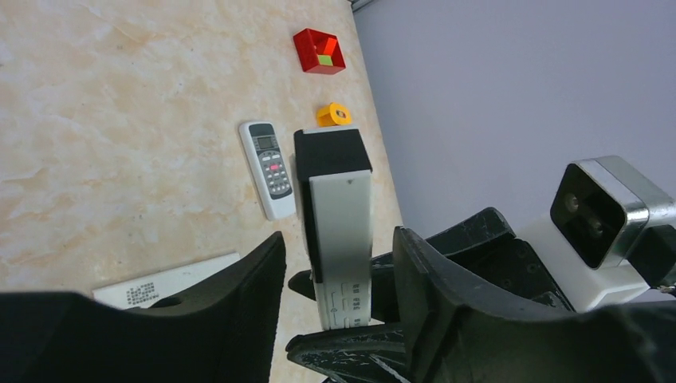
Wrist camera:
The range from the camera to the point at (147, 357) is 30 mm.
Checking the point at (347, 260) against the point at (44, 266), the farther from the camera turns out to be the point at (44, 266).
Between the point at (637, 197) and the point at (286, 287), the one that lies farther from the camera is the point at (637, 197).
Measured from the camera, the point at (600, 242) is 156 mm away.
